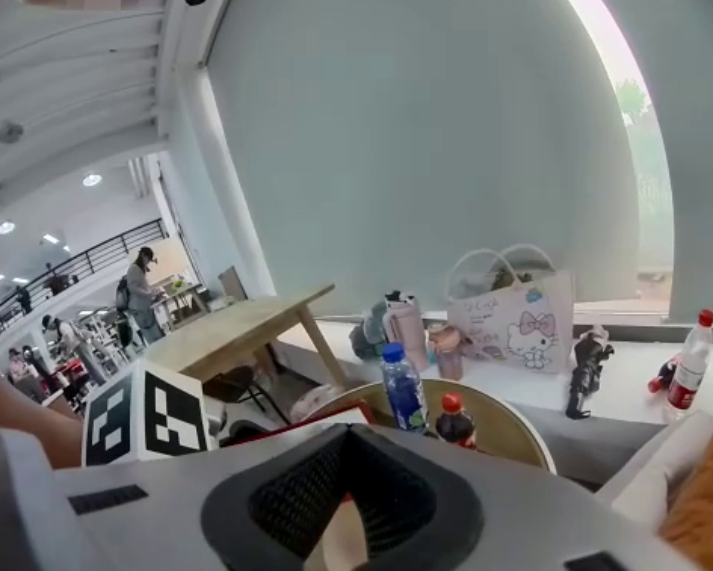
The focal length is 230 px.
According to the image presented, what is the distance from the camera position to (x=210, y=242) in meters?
1.81

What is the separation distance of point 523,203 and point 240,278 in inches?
68.42

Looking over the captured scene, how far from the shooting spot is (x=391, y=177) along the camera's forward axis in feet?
2.42

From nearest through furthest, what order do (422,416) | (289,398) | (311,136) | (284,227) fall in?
(422,416) → (311,136) → (284,227) → (289,398)

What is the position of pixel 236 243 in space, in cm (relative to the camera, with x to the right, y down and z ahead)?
(-78.0, -28.6, 138.7)

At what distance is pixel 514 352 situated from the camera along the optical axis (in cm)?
51.7

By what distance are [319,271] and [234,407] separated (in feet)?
4.35

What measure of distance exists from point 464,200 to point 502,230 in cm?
13.8

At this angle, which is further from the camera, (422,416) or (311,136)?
(311,136)

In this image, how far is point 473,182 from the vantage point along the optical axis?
0.59 metres

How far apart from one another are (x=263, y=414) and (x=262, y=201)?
1.40m

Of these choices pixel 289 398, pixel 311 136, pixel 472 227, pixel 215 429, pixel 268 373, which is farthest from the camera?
pixel 268 373

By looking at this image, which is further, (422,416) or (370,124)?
(370,124)

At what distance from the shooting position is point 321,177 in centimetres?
93.0

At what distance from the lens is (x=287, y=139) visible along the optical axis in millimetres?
958

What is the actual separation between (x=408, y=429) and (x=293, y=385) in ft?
4.76

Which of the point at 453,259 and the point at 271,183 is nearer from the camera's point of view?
the point at 453,259

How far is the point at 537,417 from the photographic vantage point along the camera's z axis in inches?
15.88

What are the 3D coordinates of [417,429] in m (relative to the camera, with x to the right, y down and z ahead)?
(0.126, 0.286, 0.397)

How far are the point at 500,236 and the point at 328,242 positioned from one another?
2.345ft

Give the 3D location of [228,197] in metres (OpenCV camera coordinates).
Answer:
(-0.822, -0.595, 1.343)

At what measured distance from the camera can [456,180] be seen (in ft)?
2.02

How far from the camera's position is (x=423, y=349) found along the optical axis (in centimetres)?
67.0
